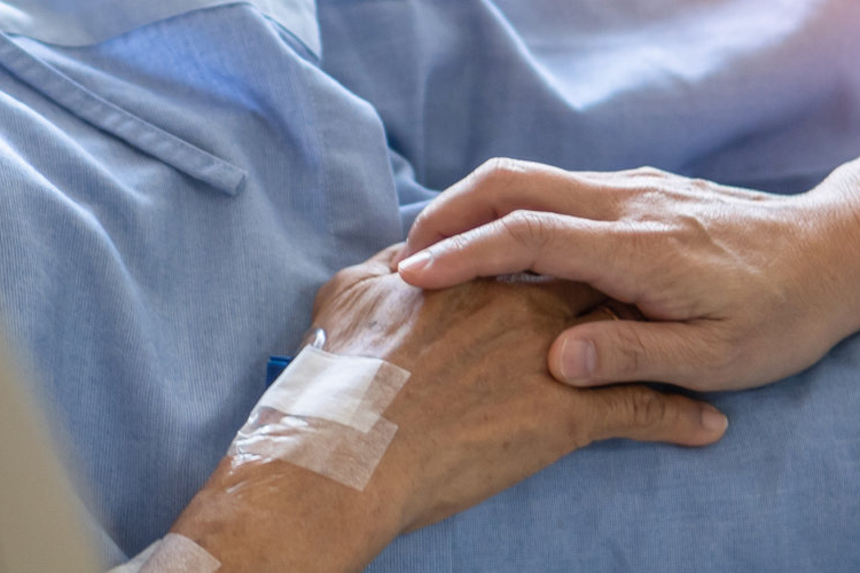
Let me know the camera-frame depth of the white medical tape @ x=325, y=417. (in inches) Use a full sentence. The camera is separated from the white medical tape @ x=325, y=417 by 21.3 inches.
